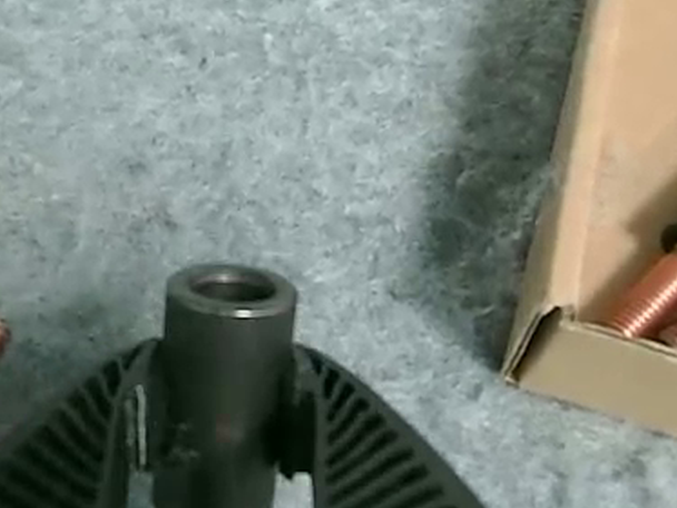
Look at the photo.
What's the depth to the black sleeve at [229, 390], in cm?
around 11.9 cm
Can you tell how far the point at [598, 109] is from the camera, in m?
around 0.164 m
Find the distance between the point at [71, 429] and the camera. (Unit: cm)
around 10.3 cm
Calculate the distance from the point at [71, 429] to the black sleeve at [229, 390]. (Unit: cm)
around 2.4 cm
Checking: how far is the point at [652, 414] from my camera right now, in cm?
around 16.7 cm
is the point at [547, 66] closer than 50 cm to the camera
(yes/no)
yes
